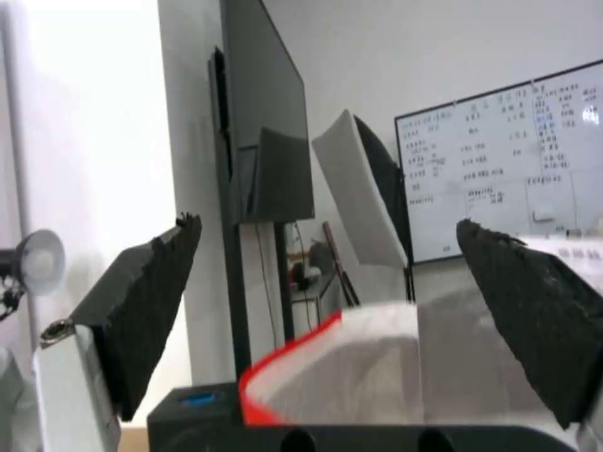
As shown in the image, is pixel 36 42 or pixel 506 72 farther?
pixel 506 72

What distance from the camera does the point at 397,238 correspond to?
162.3cm

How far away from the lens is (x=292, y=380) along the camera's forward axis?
31.5 cm

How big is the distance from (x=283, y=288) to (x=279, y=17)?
222.0cm

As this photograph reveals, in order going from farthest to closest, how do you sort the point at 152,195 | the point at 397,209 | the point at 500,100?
the point at 500,100 > the point at 397,209 > the point at 152,195

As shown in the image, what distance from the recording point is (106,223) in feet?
2.96

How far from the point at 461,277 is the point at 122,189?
8.524 feet

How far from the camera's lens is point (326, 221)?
2.86 m

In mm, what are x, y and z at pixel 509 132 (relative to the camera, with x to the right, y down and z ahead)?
(1658, -562, 2440)

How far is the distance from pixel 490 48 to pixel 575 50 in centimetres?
60.8

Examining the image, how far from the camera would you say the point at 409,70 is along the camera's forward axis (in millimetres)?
2695

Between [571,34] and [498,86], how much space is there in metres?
0.58

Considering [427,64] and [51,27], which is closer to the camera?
[51,27]

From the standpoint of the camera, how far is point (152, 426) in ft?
2.33

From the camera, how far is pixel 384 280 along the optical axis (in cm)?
276.1

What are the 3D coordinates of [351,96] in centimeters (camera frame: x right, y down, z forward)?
(44.6, -88.3, 280.2)

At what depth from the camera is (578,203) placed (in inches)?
93.46
